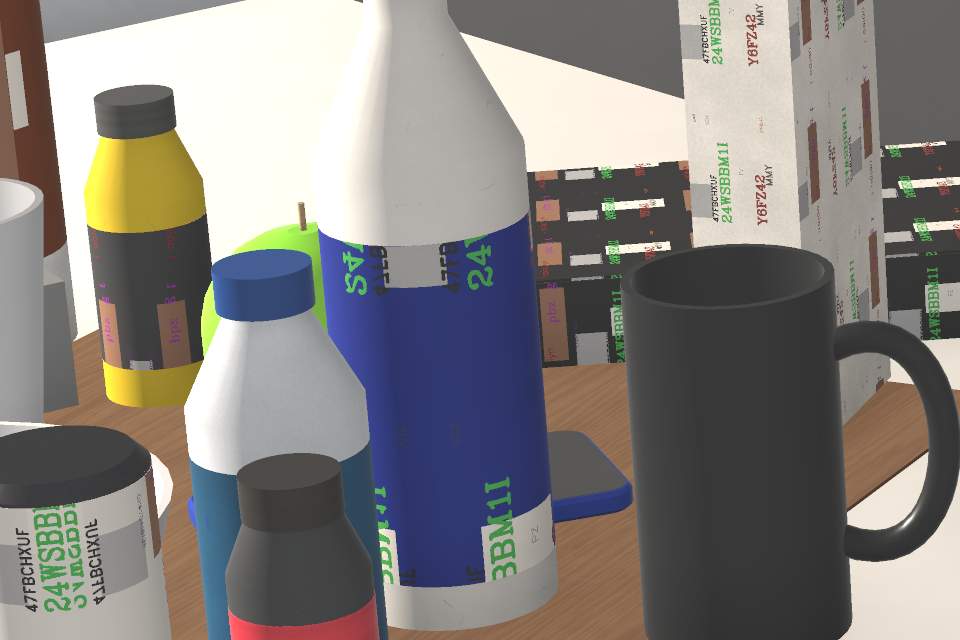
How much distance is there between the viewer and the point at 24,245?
135.6 cm

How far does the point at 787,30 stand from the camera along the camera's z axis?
1303 millimetres

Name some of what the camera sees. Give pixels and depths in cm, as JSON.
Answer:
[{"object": "bottle", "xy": [146, 248], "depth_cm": 144.0}]

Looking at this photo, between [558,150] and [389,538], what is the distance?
56.4 cm

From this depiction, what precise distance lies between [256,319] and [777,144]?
258 millimetres

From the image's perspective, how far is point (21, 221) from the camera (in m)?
1.351

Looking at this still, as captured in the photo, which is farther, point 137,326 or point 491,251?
point 137,326

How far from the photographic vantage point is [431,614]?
1227 mm

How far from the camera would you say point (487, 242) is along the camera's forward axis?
119.5cm

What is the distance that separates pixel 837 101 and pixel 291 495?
0.345 metres

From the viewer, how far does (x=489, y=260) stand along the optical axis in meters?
1.197

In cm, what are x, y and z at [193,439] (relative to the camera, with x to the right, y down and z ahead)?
(-8.5, 3.6, 114.5)

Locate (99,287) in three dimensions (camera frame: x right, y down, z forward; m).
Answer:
(-0.144, -0.012, 1.456)

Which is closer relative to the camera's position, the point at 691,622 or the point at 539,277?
the point at 691,622

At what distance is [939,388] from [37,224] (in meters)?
0.357

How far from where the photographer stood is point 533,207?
155.2 centimetres

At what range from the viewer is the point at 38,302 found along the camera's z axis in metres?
1.373

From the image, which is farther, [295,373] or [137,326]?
[137,326]
